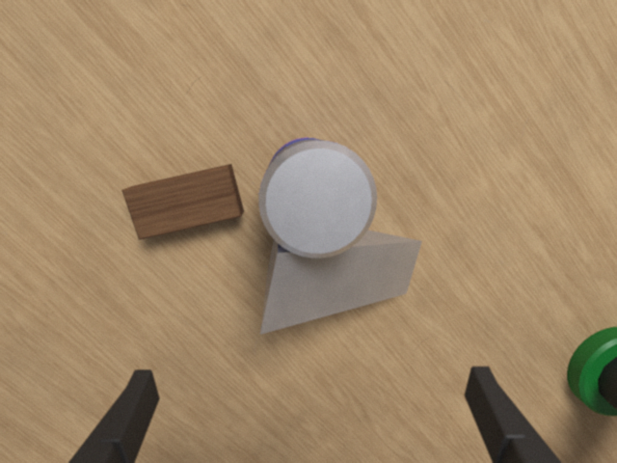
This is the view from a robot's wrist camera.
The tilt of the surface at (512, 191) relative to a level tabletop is 0°.
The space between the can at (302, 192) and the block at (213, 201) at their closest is 2.5 cm.
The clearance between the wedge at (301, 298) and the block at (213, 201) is 3.0 cm.
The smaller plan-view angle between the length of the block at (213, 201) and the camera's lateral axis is 12°.
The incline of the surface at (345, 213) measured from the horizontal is 0°.
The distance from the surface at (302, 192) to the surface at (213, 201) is 11.8 cm.
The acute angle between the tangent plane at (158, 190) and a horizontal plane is 0°.
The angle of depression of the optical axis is 75°.
